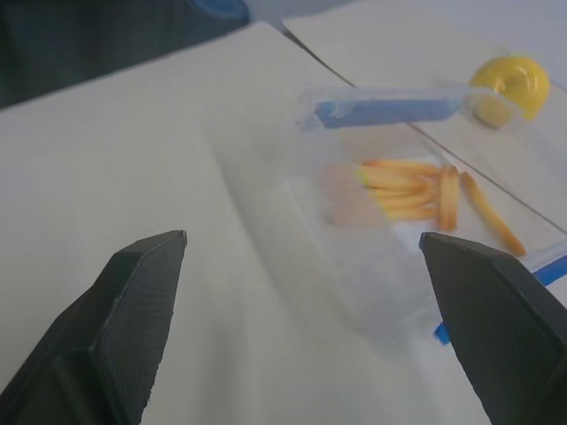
Euclidean distance point (515, 242) to point (311, 285) (cm) = 16
Euclidean distance point (345, 321) to point (398, 360) (cm) = 3
Euclidean distance point (257, 339) to point (290, 201) (cm) = 9
distance camera to point (345, 321) (cm) = 18
farther from lens, point (290, 201) or point (398, 360) = point (290, 201)
farther from camera (point (515, 242) vs point (532, 70)) = point (532, 70)
point (257, 339) depth (cm) = 16
distance from camera to point (311, 285) (cm) = 19
